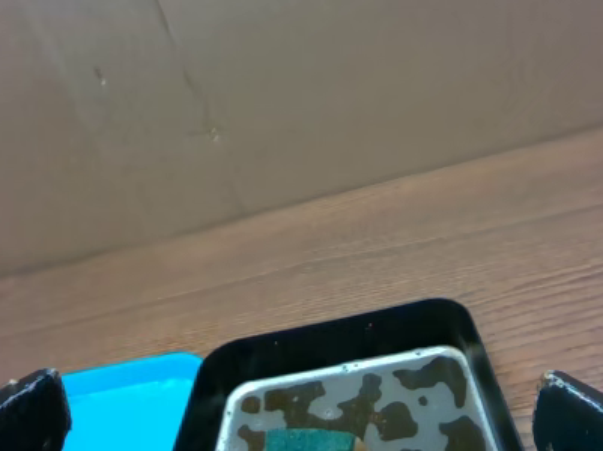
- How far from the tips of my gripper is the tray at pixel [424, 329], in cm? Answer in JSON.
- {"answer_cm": 25}
